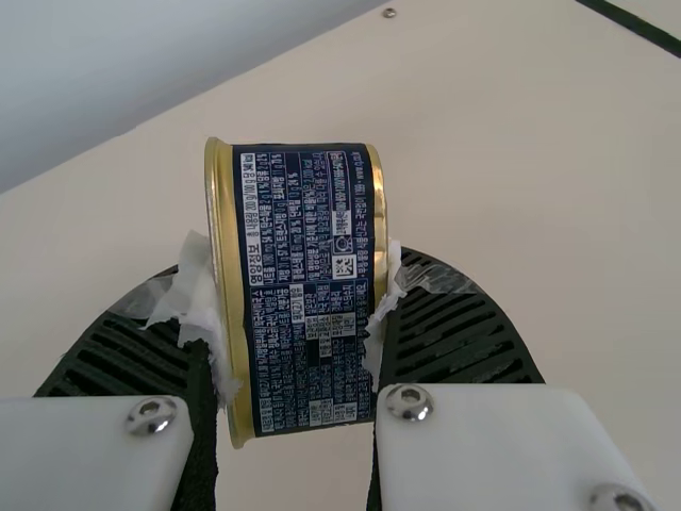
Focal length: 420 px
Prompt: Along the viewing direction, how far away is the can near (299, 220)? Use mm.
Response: 107 millimeters.

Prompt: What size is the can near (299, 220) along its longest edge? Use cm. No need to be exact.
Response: 8 centimeters.

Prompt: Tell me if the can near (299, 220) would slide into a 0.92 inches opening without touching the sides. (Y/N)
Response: N.

